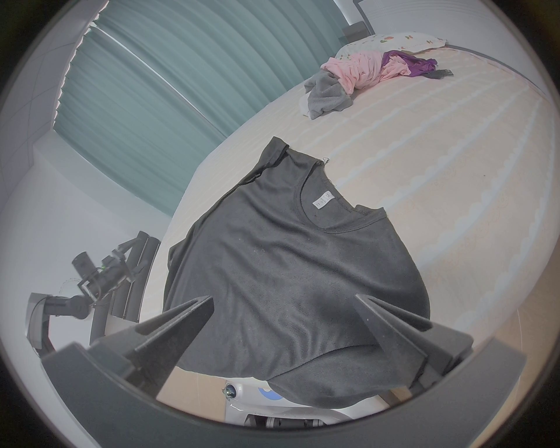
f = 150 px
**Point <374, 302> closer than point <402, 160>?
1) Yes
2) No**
1) Yes

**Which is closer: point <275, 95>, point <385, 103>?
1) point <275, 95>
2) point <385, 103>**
2) point <385, 103>

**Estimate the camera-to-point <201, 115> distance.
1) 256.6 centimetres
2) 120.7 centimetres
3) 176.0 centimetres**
2) 120.7 centimetres

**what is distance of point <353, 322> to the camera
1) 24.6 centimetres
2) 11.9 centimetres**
2) 11.9 centimetres

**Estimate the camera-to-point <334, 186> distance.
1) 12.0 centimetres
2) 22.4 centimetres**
2) 22.4 centimetres

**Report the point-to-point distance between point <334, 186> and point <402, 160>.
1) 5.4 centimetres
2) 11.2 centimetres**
2) 11.2 centimetres

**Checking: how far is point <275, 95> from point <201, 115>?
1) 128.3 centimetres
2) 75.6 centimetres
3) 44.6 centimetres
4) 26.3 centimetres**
2) 75.6 centimetres

